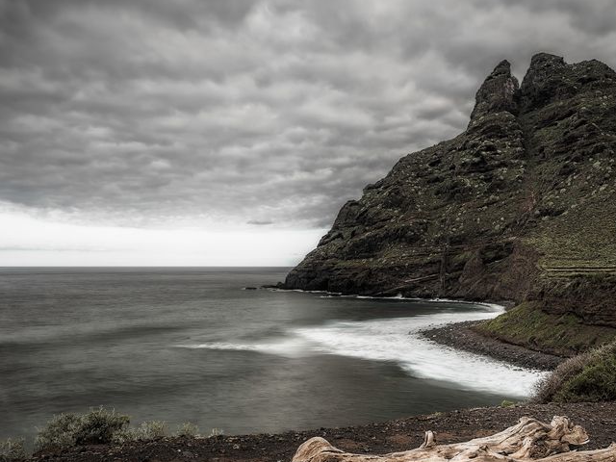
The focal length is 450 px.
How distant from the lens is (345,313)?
61.0 meters

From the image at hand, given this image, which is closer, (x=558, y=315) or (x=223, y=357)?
(x=558, y=315)

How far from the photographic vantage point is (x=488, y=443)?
5.89m

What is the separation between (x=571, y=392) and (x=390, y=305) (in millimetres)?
57227

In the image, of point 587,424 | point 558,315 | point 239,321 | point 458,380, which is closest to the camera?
point 587,424

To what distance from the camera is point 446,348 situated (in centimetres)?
3128

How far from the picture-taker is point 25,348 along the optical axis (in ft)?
121

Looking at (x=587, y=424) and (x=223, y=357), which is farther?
(x=223, y=357)

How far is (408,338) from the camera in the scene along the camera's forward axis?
3719 cm

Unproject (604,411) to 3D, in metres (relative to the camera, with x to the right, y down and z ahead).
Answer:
(6.79, 4.14, 9.84)

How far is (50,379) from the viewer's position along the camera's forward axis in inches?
1041

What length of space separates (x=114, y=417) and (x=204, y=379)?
16.1m

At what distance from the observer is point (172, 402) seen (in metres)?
21.6

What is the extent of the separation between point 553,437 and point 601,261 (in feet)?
166

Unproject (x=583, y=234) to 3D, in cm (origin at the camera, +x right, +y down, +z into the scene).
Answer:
(3795, 56, 5991)

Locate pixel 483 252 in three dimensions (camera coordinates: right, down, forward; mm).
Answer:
(29417, 3744, 73436)

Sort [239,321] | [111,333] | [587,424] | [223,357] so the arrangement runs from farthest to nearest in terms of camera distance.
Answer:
[239,321] > [111,333] > [223,357] > [587,424]

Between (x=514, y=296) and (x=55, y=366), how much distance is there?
54512 millimetres

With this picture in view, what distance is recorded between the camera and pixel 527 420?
21.1 ft

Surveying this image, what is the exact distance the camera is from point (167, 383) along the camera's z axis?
1002 inches

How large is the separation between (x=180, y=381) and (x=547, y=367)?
801 inches

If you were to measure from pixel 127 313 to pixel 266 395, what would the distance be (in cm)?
4953
